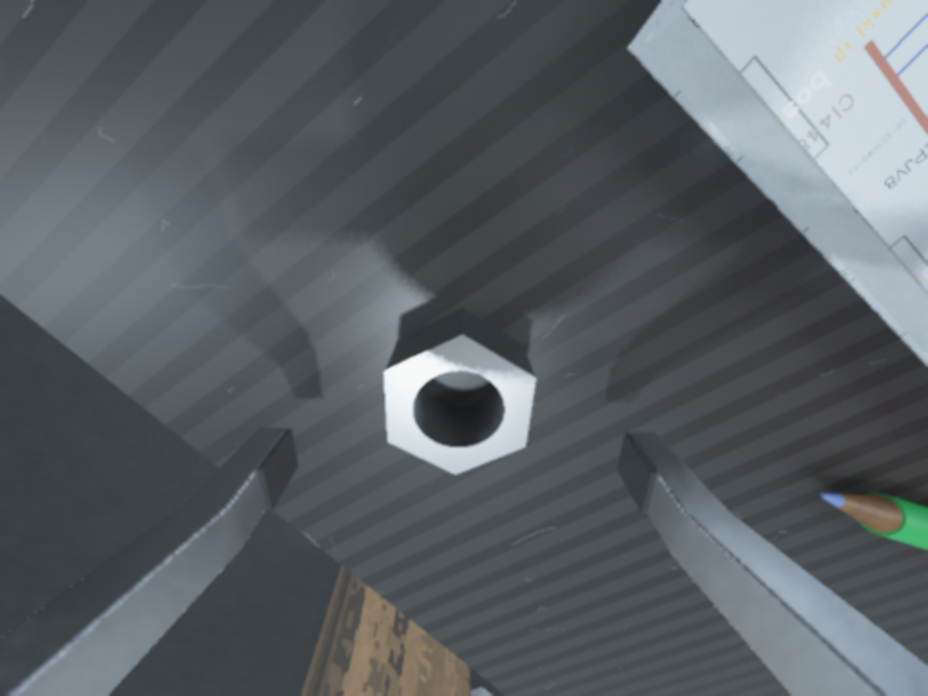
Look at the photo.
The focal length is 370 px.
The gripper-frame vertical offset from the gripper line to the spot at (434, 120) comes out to 81 millimetres up.
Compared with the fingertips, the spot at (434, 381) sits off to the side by 8 millimetres to the left.
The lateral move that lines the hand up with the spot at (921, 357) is 143 millimetres to the right.
